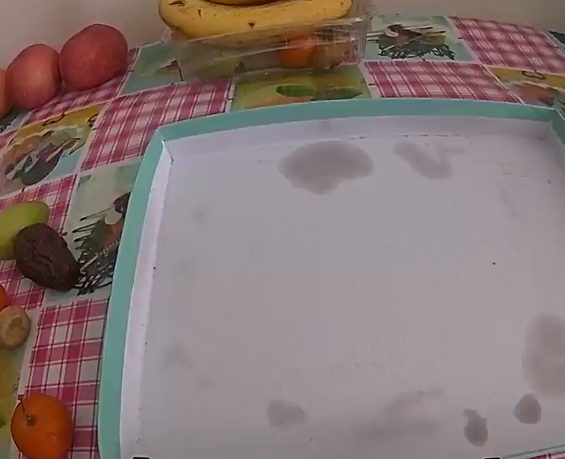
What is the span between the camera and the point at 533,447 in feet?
0.529

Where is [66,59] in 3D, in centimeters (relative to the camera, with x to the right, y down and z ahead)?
(-23.4, -20.3, 41.5)

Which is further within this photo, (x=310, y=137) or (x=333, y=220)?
(x=310, y=137)

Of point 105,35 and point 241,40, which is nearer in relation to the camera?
point 241,40

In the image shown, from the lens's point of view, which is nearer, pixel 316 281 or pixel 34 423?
pixel 34 423

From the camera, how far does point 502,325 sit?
203 mm

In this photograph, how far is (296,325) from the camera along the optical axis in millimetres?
217

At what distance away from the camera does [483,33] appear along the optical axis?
43.9cm

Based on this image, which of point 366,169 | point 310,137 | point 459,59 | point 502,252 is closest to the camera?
point 502,252

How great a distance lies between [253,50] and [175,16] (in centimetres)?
7.7

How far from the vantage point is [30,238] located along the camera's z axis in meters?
0.255

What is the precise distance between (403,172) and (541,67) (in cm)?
27.3

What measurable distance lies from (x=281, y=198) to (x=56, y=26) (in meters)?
0.432

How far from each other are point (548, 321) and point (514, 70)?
0.300 meters

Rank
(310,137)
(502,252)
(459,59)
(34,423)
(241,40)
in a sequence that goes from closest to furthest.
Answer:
(34,423), (502,252), (310,137), (241,40), (459,59)

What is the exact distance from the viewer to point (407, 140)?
0.978 feet

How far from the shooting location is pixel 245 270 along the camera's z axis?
242 mm

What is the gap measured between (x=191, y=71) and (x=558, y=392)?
0.377m

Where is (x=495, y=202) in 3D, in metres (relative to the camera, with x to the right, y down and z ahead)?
(0.133, -0.023, 0.255)

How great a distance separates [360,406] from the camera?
0.186m

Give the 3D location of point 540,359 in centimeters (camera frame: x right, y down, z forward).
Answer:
(13.3, 6.0, 18.8)

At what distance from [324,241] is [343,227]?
0.015m

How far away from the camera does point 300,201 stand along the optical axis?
0.271m
